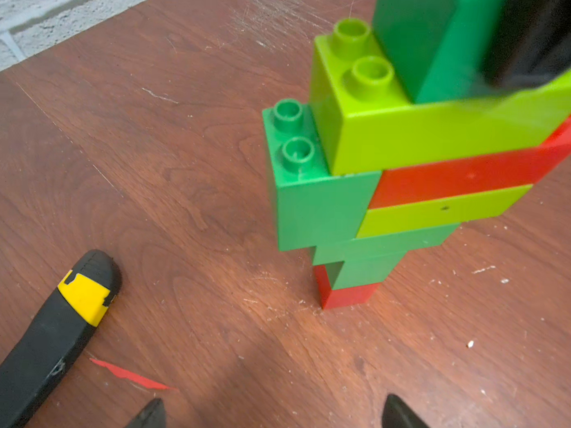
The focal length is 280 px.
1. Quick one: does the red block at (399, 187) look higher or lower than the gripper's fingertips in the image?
higher
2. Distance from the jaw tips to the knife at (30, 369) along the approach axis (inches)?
2.3 in
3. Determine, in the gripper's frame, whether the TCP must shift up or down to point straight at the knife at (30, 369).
down
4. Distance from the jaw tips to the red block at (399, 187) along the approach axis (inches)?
0.6 in
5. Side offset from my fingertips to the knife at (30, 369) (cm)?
15.4 cm left
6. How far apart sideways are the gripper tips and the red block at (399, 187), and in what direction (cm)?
3.5 cm right
